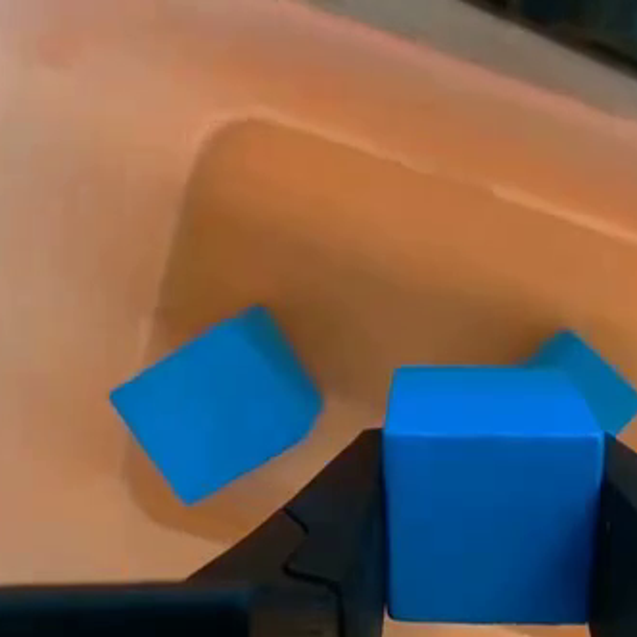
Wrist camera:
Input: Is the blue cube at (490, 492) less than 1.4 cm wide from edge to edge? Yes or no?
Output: No.
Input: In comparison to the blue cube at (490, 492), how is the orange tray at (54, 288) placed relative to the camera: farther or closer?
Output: Farther.
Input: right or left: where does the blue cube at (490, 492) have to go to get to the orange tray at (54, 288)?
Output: Left.
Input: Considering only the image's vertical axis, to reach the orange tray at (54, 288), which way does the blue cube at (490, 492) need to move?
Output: Up.
